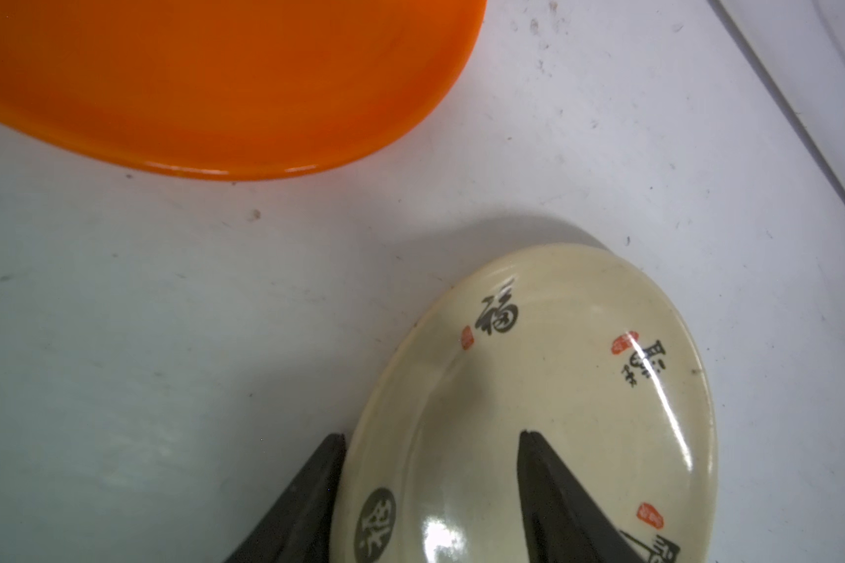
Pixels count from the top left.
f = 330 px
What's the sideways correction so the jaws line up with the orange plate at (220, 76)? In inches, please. Left by 2.0 in.
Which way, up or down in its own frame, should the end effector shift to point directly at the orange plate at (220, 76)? Up.
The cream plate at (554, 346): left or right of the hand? Right.
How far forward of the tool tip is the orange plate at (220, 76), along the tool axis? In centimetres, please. Roughly 2.6 cm.
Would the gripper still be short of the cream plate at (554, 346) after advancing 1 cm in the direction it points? Yes.
